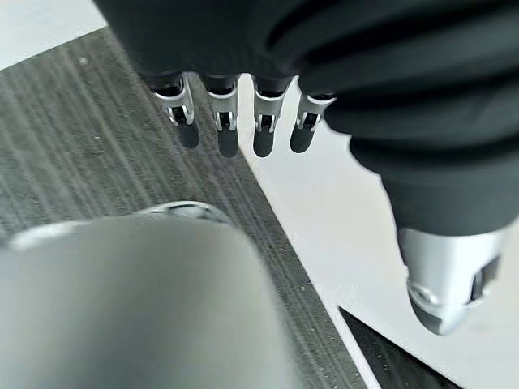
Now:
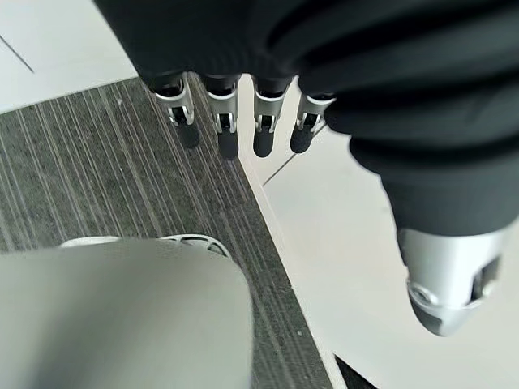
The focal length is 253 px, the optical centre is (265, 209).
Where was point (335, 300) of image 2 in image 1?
[334, 253]
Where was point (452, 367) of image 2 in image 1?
hidden
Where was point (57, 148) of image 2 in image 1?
[28, 120]
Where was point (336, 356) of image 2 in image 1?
[340, 308]
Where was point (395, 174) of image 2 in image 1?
on the gripper
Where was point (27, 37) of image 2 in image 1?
out of view
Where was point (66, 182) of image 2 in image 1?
[43, 157]
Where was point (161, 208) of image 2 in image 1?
[146, 176]
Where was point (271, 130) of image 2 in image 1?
on the gripper
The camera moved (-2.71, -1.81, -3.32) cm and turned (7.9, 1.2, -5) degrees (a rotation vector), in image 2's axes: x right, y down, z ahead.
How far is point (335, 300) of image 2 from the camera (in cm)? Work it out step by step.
Same point in image 1: (334, 253)
Lens distortion: small
Corrected for the turn = (334, 253) rotated by (-7.9, -1.2, 5) degrees = (325, 296)
Parallax in x = 325 - 335 = -10 px
Pixels from centre = 325 - 265 = 60 px
Depth = (focal length * move right - pixels from centre * move ahead) / parallax = (253 * (-2.71) - 60 * (-3.32)) / (-10) = (-685.63 - (-199.2)) / (-10) = -486.43 / (-10) = 48.6 cm
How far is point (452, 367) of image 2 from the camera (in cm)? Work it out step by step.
Same point in image 1: hidden, so can't triangulate
Depth by eye: about 29.1 cm
